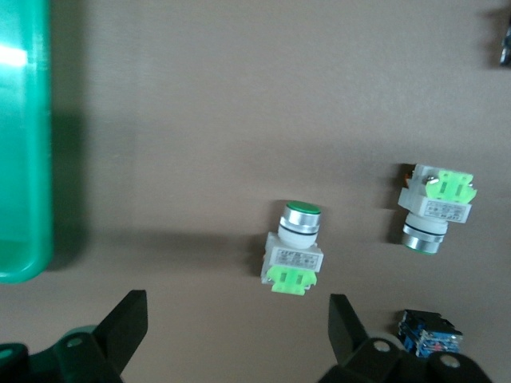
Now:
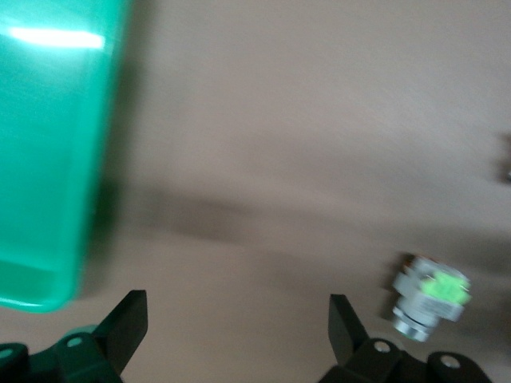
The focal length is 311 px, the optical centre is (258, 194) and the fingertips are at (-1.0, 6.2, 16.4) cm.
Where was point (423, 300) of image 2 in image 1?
[430, 205]
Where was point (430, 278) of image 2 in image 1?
[434, 179]
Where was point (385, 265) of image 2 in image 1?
[384, 181]
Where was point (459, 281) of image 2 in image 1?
[465, 178]
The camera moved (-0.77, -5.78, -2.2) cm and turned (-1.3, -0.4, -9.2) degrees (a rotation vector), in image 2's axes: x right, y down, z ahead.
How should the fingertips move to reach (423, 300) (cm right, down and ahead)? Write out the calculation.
Same point in image 1: (430, 205)
Lens distortion: small
With the camera's turn undone = (430, 205) rotated by (1.3, 0.4, 9.2) degrees = (429, 226)
Disparity in y = 226 - 300 = -74 px
Pixels from centre = 226 - 194 = 32 px
Depth = (focal length · move down - pixels from centre · move ahead) / disparity = (311 · (-5.78) - 32 · (-2.2)) / (-74) = (-1797.58 - (-70.4)) / (-74) = -1727.18 / (-74) = 23.3 cm
Right of the camera ≈ 12.5 cm
Down from the camera ≈ 8.0 cm
Offset = (right, down, depth) - fingertips = (12.5, 8.0, 23.3) - (-1.0, 6.2, 16.4) = (13.5, 1.8, 6.9) cm
If I closed now, would that point be between the fingertips? no
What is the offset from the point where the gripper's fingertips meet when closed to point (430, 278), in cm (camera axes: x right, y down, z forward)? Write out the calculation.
Same point in image 1: (434, 179)
Lens distortion: small
With the camera's turn undone = (434, 179) rotated by (1.3, 0.4, 9.2) degrees = (438, 201)
Disparity in y = 201 - 278 = -77 px
Pixels from centre = 201 - 194 = 7 px
Depth = (focal length · move down - pixels from centre · move ahead) / disparity = (311 · (-5.78) - 7 · (-2.2)) / (-77) = (-1797.58 - (-15.4)) / (-77) = -1782.18 / (-77) = 23.1 cm
Right of the camera ≈ 13.0 cm
Down from the camera ≈ 6.3 cm
Offset = (right, down, depth) - fingertips = (13.0, 6.3, 23.1) - (-1.0, 6.2, 16.4) = (14.0, 0.1, 6.7) cm
If I closed now, would that point be between the fingertips? no
